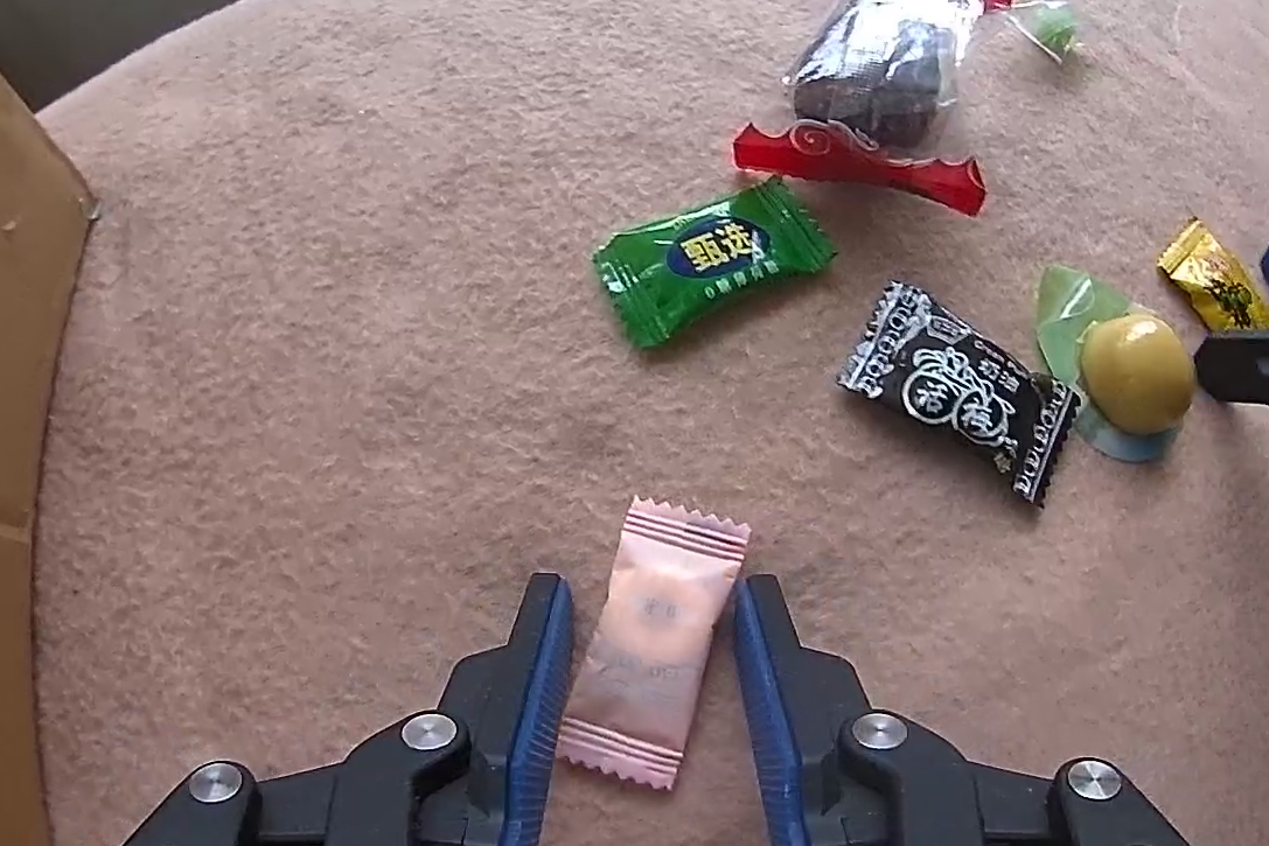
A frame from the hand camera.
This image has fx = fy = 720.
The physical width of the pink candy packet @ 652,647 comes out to 1.9 centimetres.
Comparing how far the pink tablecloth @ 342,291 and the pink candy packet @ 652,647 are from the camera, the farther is the pink tablecloth.
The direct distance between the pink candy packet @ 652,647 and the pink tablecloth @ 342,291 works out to 9.3 centimetres.
